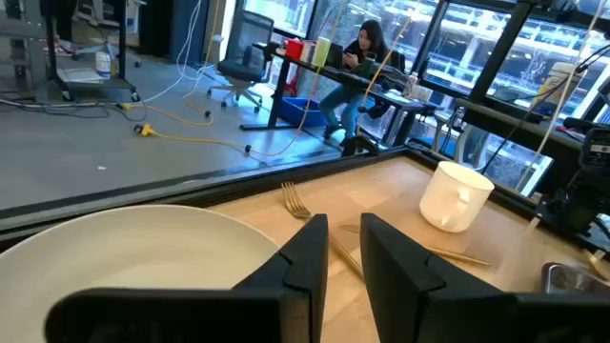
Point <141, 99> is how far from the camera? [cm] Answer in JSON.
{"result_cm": 302}
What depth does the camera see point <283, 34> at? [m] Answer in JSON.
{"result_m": 3.83}
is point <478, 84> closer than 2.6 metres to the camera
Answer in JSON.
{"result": true}
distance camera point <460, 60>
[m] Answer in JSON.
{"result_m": 3.07}
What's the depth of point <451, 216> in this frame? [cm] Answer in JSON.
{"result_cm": 49}
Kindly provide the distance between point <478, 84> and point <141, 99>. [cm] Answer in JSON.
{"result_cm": 300}
